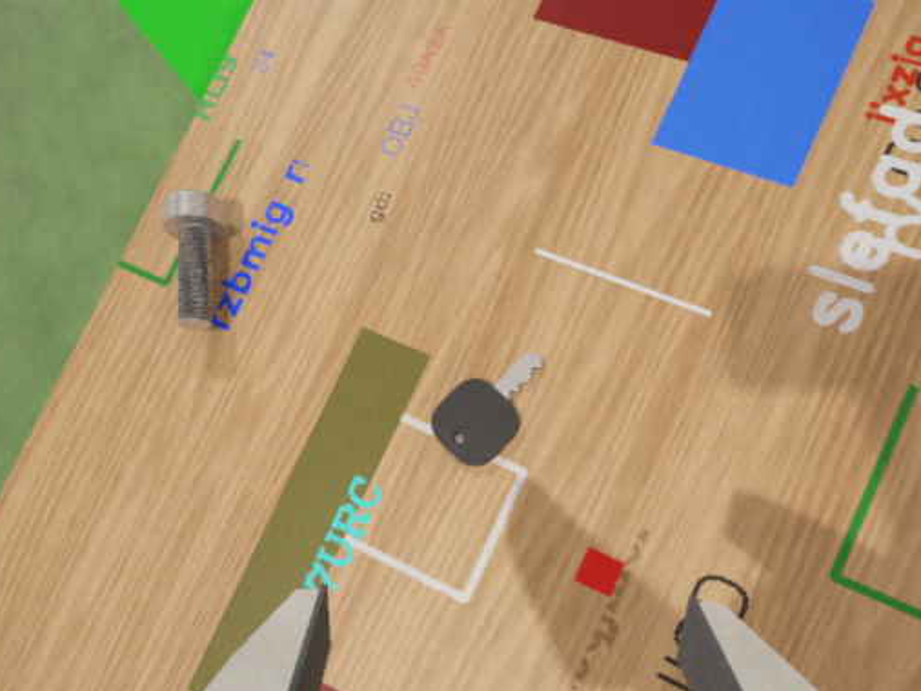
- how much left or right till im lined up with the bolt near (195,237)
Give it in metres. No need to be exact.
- 0.11 m to the left
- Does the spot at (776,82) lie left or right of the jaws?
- Right
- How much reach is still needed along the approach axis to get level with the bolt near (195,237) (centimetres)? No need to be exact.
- Around 16 cm
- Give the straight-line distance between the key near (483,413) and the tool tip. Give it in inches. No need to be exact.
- Around 5 in
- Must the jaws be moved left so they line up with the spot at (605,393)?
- No
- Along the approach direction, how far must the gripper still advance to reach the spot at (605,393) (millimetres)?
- Around 118 mm
